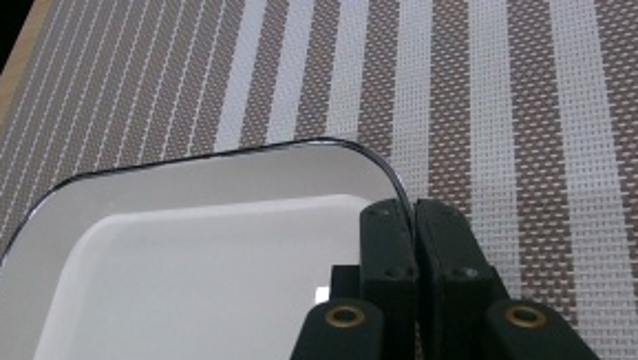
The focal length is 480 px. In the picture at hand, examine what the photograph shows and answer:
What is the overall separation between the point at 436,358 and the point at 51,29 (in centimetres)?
28.6

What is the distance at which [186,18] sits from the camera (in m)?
0.22

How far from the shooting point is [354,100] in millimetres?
151

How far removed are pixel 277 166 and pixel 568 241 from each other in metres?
0.08

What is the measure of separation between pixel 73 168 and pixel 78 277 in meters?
0.05

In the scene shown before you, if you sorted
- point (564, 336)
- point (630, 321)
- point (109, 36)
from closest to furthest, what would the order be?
1. point (564, 336)
2. point (630, 321)
3. point (109, 36)

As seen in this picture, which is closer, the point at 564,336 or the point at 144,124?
the point at 564,336

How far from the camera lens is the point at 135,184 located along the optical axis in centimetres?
16.5

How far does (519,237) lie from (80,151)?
0.18m

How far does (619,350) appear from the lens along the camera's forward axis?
0.09m

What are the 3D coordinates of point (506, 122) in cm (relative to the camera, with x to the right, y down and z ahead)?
(4.9, -1.5, 12.2)

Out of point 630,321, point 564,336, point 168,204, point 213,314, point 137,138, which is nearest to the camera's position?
point 564,336

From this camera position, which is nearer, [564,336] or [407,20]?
[564,336]

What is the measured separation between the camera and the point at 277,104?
167mm

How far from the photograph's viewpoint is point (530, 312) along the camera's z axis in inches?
2.62

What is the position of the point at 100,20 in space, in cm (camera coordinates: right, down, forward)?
(-10.9, -7.9, 25.8)

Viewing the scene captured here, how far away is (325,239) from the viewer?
0.13m

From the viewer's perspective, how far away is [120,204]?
6.97 inches

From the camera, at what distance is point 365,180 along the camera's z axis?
0.12m

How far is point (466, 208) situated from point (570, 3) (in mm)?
64

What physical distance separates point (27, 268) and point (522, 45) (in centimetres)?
17.7

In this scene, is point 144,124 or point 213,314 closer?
point 213,314

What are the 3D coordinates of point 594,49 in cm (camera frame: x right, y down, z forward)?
(7.0, -3.3, 11.8)
